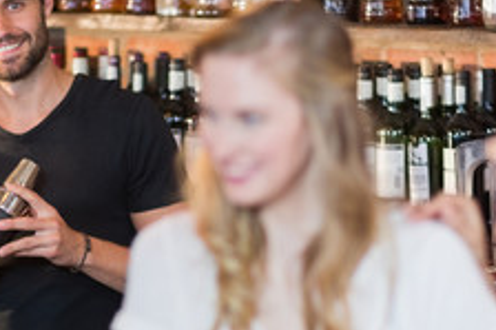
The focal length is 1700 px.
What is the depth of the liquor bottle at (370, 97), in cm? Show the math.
Opposite edges: (360, 64), (374, 138)
Actual size: about 16.3 cm
Size in the image = sqrt((374 - 360)^2 + (138 - 64)^2) = 75 px
Depth = focal length * actual size / size in the image = 1700 * 16.3 / 75 = 369.5 cm
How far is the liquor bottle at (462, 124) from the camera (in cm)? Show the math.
Opposite edges: (467, 71), (455, 193)
Actual size: about 25.6 cm
Size in the image = sqrt((467 - 455)^2 + (193 - 71)^2) = 123 px
Depth = focal length * actual size / size in the image = 1700 * 25.6 / 123 = 353.8 cm
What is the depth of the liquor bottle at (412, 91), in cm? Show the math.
Opposite edges: (409, 63), (408, 121)
Actual size: about 12.5 cm
Size in the image = sqrt((409 - 408)^2 + (121 - 63)^2) = 58 px
Depth = focal length * actual size / size in the image = 1700 * 12.5 / 58 = 366.4 cm
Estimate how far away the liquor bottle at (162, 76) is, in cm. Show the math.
Opposite edges: (163, 51), (158, 96)
Actual size: about 10.7 cm
Size in the image = sqrt((163 - 158)^2 + (96 - 51)^2) = 45 px
Depth = focal length * actual size / size in the image = 1700 * 10.7 / 45 = 404.2 cm
